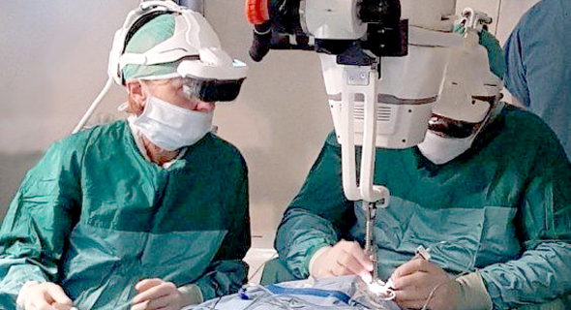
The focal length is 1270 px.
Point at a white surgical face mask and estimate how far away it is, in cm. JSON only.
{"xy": [172, 124], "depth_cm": 231.8}
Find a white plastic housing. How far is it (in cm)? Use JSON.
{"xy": [389, 96], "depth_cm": 201.5}
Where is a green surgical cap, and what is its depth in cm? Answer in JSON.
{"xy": [147, 44], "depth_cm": 232.4}
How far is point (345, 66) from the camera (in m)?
1.97
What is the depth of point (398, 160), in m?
2.35
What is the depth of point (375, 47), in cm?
193.3
